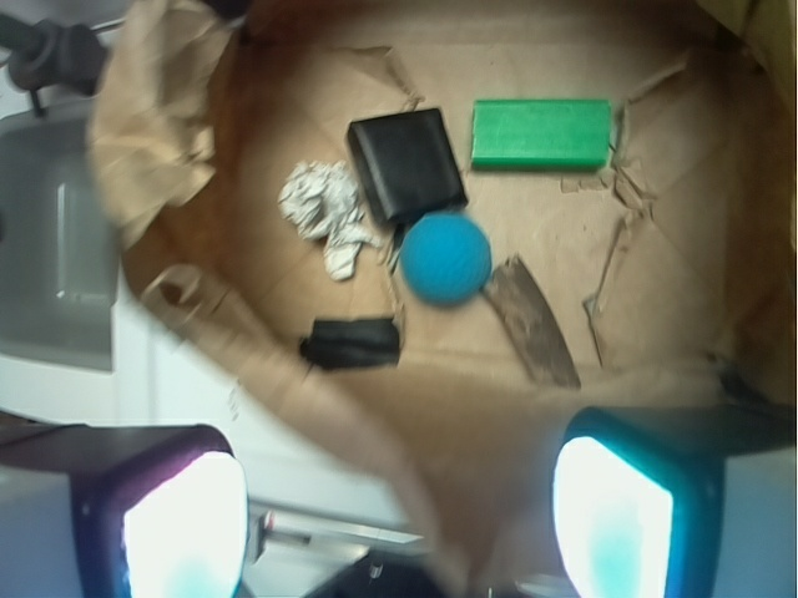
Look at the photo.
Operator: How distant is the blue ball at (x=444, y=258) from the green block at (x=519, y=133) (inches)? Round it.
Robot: 3 in
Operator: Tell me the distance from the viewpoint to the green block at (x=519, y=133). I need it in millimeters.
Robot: 179 mm
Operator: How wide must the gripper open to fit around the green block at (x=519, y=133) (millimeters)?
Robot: 30 mm
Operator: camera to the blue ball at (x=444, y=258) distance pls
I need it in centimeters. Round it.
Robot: 17 cm
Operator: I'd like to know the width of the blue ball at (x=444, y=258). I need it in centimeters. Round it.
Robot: 4 cm
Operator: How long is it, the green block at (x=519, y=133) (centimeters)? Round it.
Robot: 6 cm
